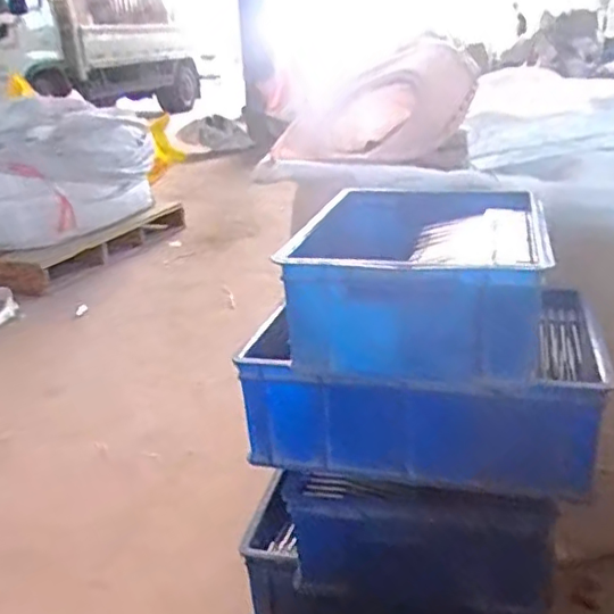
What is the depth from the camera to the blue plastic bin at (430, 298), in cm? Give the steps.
Edge pixels: (271, 258), (555, 259)
Real size parallel to the image plane ≈ 34.8 cm
Size in pixels = √((555 - 271)² + (259 - 258)²) = 284 px
Focal length ≈ 660 px
Distance = focal length · real size / size in pixels = 660 · 34.8 / 284 = 80.9 cm
